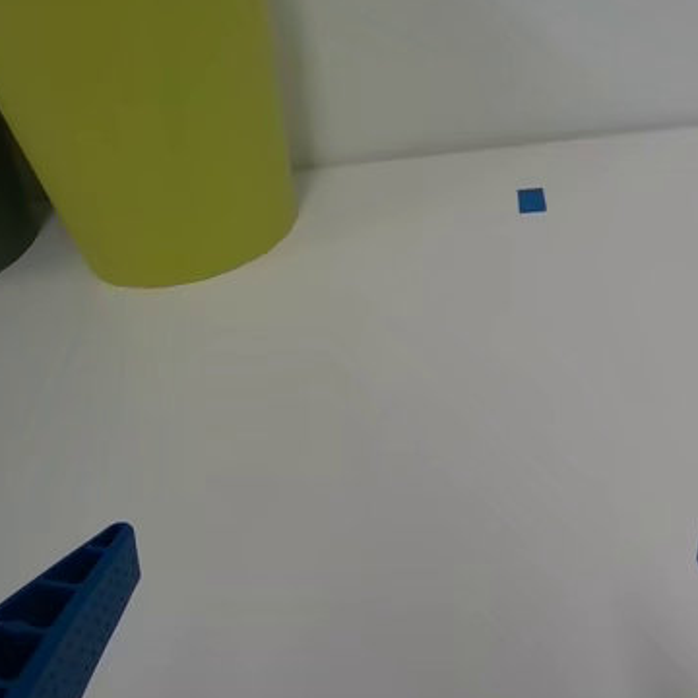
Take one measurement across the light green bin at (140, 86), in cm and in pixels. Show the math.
Actual size ≈ 16.8 cm
Edges: (3, 114), (276, 67)
Size in pixels = √((276 - 3)² + (114 - 67)²) = 277 px
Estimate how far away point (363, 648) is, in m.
0.272
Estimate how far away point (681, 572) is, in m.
0.281
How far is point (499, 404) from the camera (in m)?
0.371
